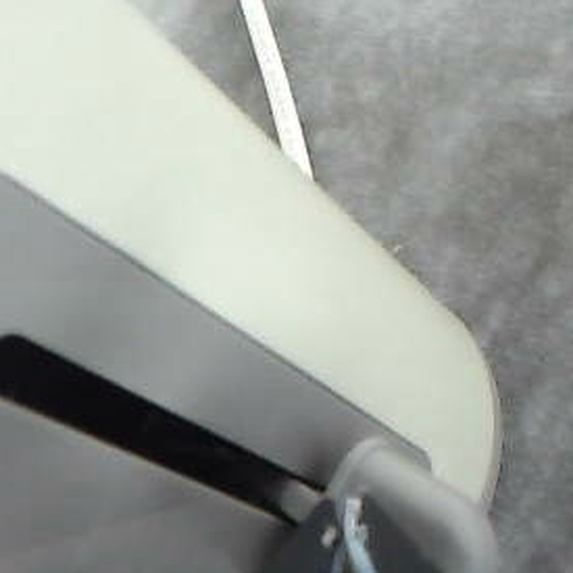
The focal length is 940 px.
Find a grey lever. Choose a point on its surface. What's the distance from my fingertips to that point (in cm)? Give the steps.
Where the fingertips would meet: at (355, 569), depth ≈ 12.3 cm
Grey lever: at (413, 505), depth ≈ 14.5 cm
Ahead = object depth - fingertip depth = 14.5 - 12.3 = 2.2 cm
Right of the fingertips ≈ 0.9 cm
Down from the fingertips ≈ -0.5 cm
Distance = √(ahead² + right² + down²) = √(2.2² + 0.9² + (-0.5)²) = 2.4 cm
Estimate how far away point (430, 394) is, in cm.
16.8
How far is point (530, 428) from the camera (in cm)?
21.0
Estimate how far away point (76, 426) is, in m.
0.112
